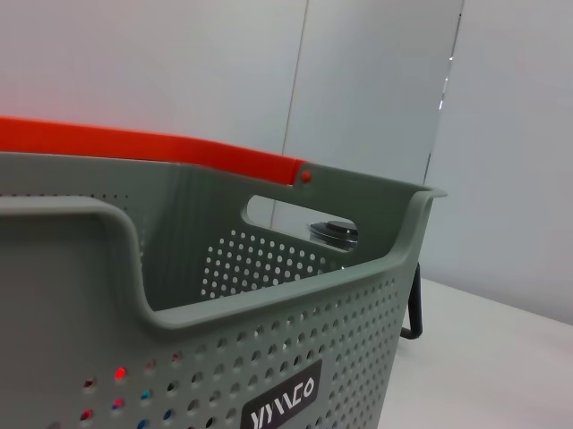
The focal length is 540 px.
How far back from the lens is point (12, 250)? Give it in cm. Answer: The depth is 12.4cm.
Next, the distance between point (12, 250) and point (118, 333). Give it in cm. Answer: Roughly 4.3cm.
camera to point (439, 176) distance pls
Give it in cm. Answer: It's about 92.5cm away.
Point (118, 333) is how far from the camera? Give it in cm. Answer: 15.5cm.
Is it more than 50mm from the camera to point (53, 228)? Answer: yes
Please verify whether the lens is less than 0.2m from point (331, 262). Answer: no
